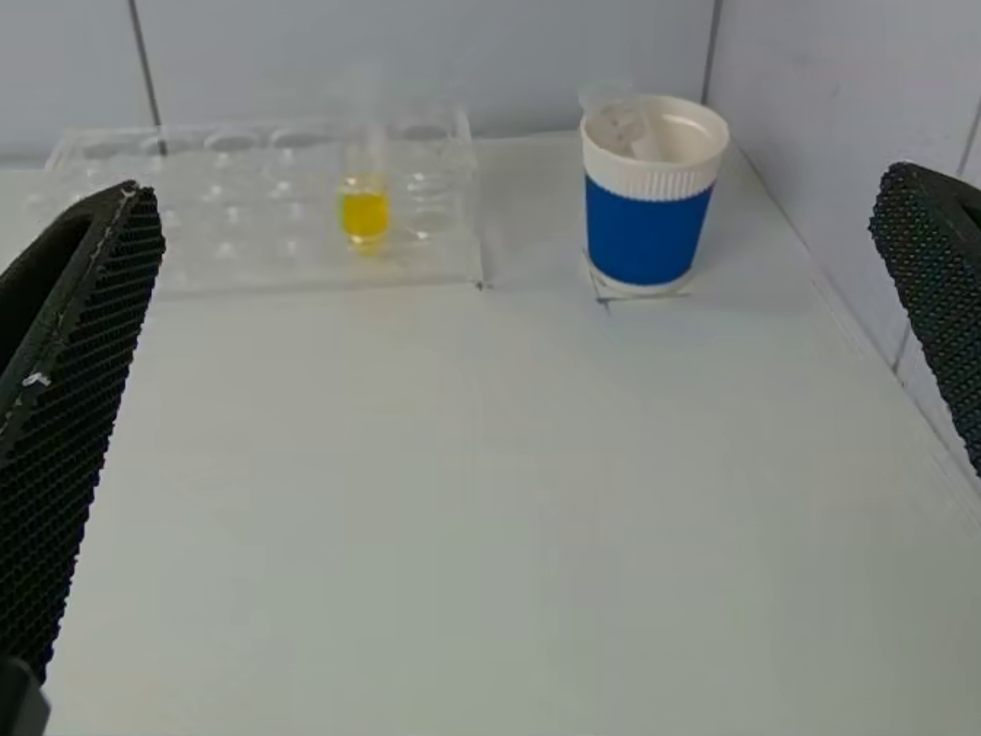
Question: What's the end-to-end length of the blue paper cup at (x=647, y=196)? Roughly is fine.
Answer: 11 cm

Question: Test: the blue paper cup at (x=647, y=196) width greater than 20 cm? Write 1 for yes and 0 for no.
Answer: 0

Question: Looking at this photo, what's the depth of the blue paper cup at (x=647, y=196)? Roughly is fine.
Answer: 48 cm

